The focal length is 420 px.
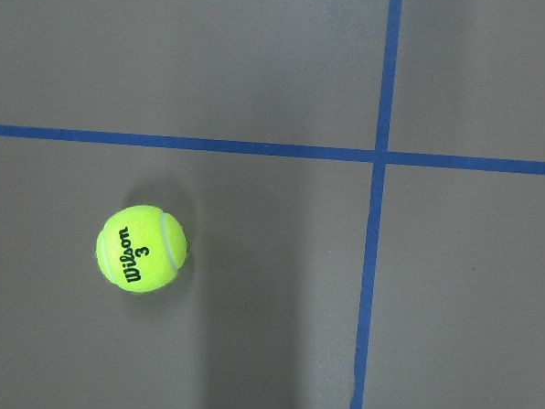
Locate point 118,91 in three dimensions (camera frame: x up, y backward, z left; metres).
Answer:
(0.100, -0.376, 0.136)

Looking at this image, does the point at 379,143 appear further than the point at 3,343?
No

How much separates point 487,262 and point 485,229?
0.088 feet

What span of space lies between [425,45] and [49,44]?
328mm

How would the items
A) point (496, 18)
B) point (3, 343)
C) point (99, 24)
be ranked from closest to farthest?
point (496, 18) → point (99, 24) → point (3, 343)

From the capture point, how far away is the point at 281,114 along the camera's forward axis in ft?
1.166

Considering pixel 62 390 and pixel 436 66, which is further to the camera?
pixel 62 390

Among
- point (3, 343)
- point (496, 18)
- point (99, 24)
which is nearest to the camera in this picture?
point (496, 18)

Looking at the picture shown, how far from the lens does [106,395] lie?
1.277ft

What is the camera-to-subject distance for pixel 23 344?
1.308ft

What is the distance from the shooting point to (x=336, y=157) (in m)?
0.350

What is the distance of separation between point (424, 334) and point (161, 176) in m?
0.261

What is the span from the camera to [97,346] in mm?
389

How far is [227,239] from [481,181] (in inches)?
8.44

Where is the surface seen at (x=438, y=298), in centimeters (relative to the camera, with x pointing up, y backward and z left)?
(-7.7, -34.3, -13.6)

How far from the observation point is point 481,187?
1.096 ft

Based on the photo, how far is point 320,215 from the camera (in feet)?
1.162

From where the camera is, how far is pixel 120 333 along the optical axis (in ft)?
1.263

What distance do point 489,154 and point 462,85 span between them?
0.193 feet

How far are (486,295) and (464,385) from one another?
7.7 cm

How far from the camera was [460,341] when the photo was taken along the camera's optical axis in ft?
1.121

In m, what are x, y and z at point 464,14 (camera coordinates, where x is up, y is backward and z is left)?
(0.151, -0.331, -0.152)

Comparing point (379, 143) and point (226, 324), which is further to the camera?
point (226, 324)
